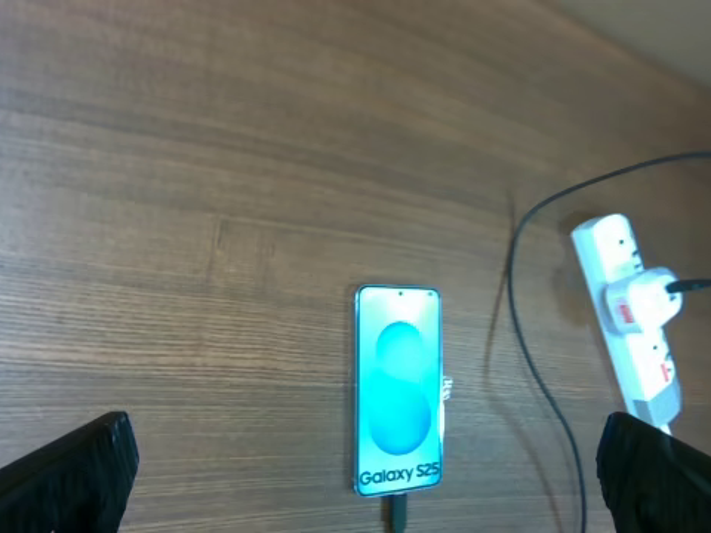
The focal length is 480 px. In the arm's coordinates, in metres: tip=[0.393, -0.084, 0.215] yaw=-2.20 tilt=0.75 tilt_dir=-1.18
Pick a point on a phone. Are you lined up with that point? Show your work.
Phone: pixel (399, 364)
Spot straight below the gripper: (205, 375)
Error right in the picture: about 0.134 m
Error up in the picture: about 0.006 m
Picture right, in the arm's axes = (cos(yaw), sin(yaw)) = (cos(-2.20), sin(-2.20)) = (-0.589, -0.808)
Picture up, in the arm's axes = (-sin(yaw), cos(yaw)) = (0.808, -0.589)
Move = error right * picture right + error up * picture up = 0.134 * (-0.589, -0.808) + 0.006 * (0.808, -0.589) = (-0.074, -0.112) m
New position = tip + move = (0.393, -0.084) + (-0.074, -0.112) = (0.319, -0.196) m
Distance to move = sqrt((-0.074)^2 + (-0.112)^2) = 0.134 m
Lined up (within 0.02 m)? 0.134 >= 0.02, so no
